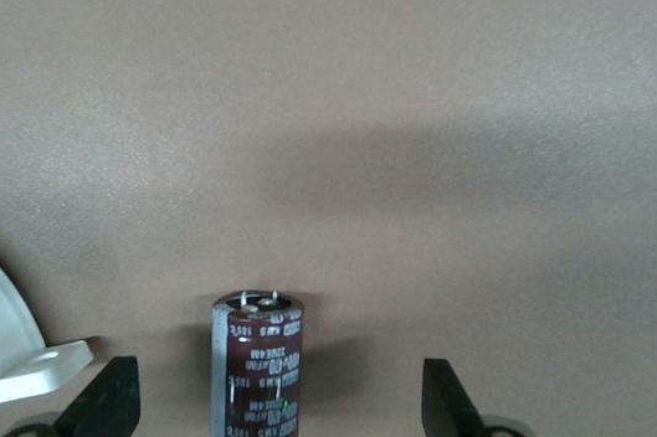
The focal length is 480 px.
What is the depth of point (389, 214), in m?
0.172
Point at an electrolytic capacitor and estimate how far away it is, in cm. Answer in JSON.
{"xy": [257, 375], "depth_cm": 14.6}
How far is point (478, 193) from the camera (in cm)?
17.2
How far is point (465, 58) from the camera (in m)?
0.168
